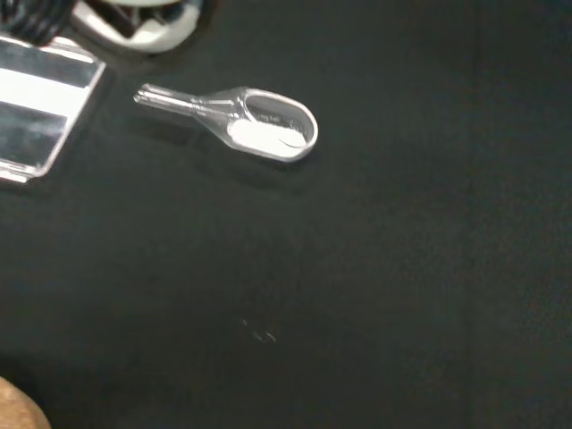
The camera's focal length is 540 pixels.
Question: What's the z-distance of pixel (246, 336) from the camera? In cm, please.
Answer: ~26.5 centimeters.

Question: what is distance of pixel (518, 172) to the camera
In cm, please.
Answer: ~33.5 centimeters.

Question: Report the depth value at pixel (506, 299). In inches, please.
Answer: ~11.5 inches.

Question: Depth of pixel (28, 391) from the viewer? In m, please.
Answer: ~0.241 meters.

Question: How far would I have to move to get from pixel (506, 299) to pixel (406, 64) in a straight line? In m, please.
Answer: ~0.170 meters.

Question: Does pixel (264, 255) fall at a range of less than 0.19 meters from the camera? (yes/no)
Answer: No.

